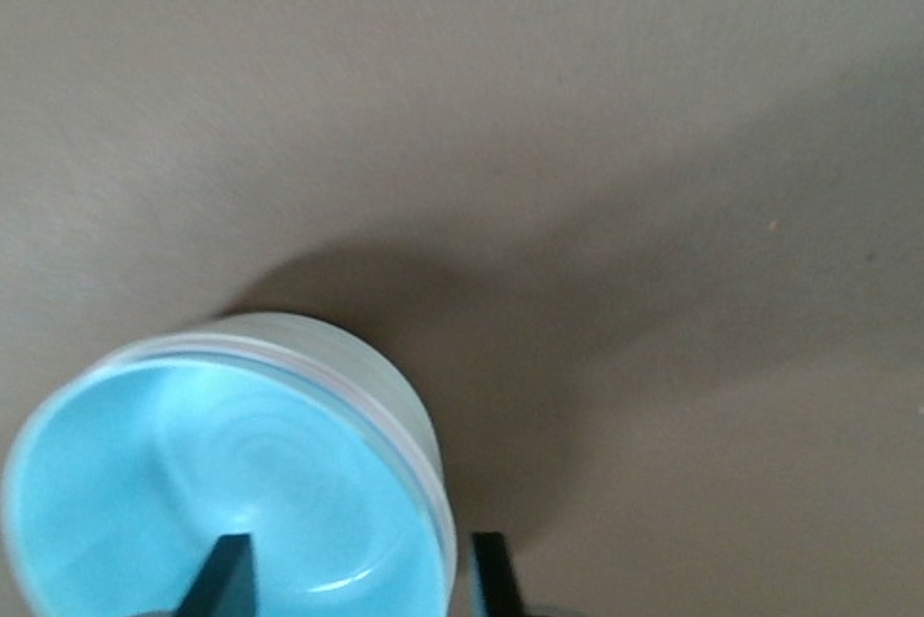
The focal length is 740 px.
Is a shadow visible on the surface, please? Yes, there is.
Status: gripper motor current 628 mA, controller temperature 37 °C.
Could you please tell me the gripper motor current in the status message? The gripper motor current is 628 mA.
Fingertips to the spot at (357, 371): how far? A rough figure will do. About 2 inches from the spot at (357, 371).
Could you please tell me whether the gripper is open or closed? The gripper is open, with a gap between its two dark fingers.
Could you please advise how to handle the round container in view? Grip it gently by the rim and lift it slowly so that it doesn't tip over.
